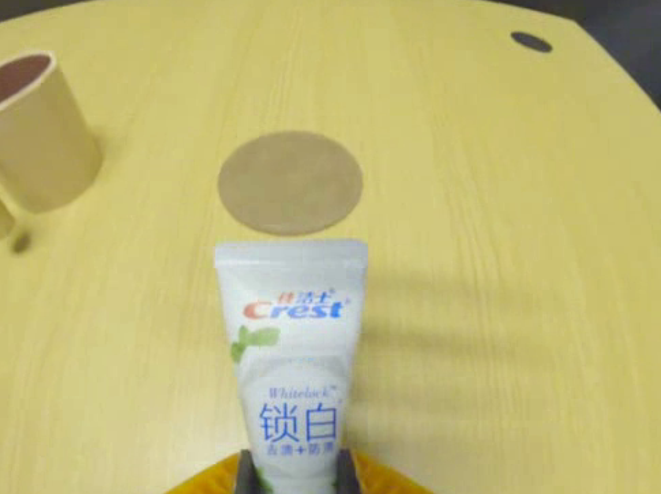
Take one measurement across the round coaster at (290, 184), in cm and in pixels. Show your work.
Real size ≈ 9.2 cm
Edge pixels: (217, 183), (363, 183)
Size in the image = 363 - 217 = 146 px
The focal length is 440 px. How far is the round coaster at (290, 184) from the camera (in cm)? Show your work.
Depth = focal length × real size / size in the image = 440 × 9.2 / 146 = 27.7 cm
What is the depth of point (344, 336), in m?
0.11
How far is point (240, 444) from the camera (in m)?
0.18
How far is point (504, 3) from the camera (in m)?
0.47
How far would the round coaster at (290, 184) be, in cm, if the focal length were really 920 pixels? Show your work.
Depth = focal length × real size / size in the image = 920 × 9.2 / 146 = 58.0 cm
